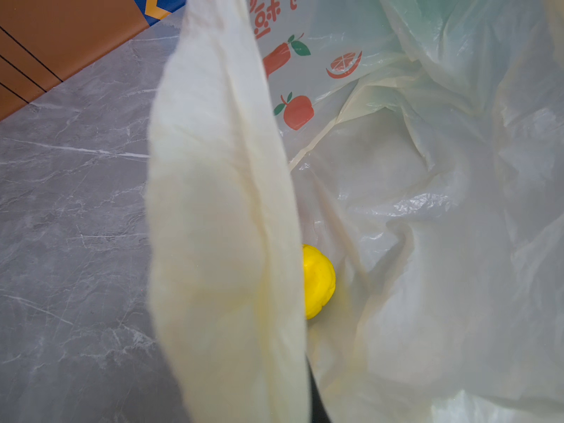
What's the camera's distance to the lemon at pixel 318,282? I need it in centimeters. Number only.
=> 22.6
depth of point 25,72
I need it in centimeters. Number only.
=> 44.2
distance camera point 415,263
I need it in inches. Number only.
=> 9.9
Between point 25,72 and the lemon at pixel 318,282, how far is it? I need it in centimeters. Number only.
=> 62.7
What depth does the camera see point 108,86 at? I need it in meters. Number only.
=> 0.426
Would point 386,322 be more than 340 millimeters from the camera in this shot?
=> no
